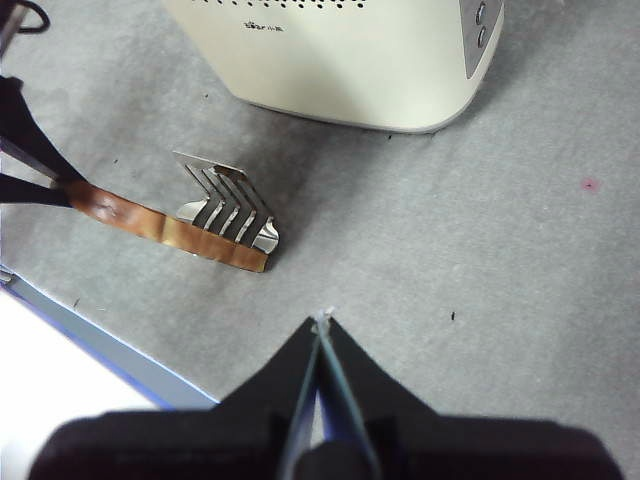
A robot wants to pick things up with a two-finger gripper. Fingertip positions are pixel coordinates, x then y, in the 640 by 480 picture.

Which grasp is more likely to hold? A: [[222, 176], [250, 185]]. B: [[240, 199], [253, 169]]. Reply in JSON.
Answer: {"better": "B", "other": "too_narrow"}

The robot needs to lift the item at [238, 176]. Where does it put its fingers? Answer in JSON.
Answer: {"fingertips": [[229, 194], [245, 168]]}

